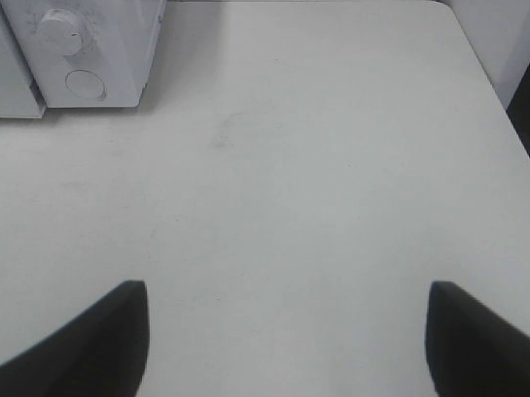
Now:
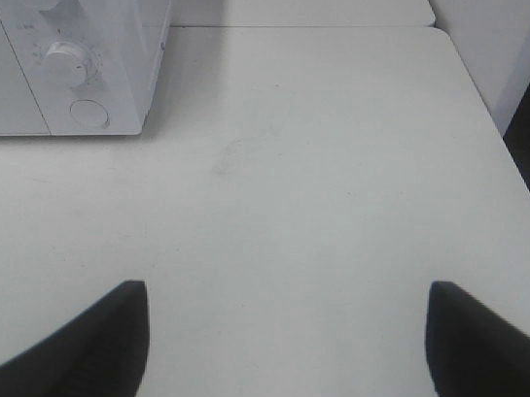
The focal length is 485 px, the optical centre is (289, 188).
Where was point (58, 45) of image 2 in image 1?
[53, 12]
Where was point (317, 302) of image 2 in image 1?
[317, 272]
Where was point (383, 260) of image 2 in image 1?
[383, 232]
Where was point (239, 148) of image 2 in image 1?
[238, 122]
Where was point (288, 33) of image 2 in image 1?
[288, 7]
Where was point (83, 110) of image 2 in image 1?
[79, 81]
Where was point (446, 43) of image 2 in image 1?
[449, 17]
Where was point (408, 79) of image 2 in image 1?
[410, 53]
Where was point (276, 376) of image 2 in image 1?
[275, 344]
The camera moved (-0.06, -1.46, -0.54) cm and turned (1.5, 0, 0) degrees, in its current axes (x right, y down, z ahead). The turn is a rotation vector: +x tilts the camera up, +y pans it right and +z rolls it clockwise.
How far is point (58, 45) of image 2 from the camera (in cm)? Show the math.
In image 1: (53, 12)
Lens distortion: small
With the camera's turn undone = (53, 12) rotated by (-1.5, 0, 0) degrees = (55, 26)
Parallax in y = 26 - 45 = -19 px
Pixels from centre = 26 - 188 = -162 px
Depth = (focal length · move down - pixels from centre · move ahead) / parallax = (485 · (-1.46) - (-162) · (-0.54)) / (-19) = (-708.1 - 87.48) / (-19) = -795.58 / (-19) = 41.9 cm
